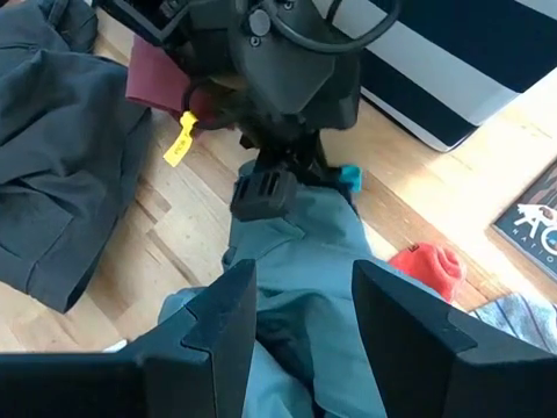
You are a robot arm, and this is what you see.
[INFO] depth reading for the spot at pixel <181, 245> (m): 0.403
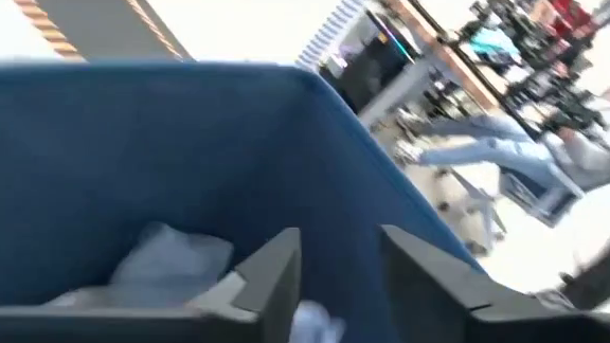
[INFO] depth reading for the spot at pixel <47, 216> (m): 0.149
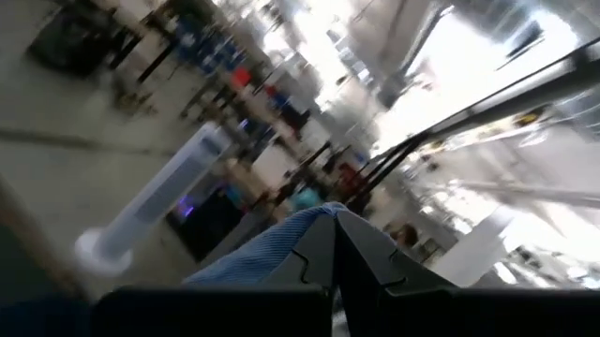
[INFO] depth reading for the spot at pixel <166, 182> (m): 1.546
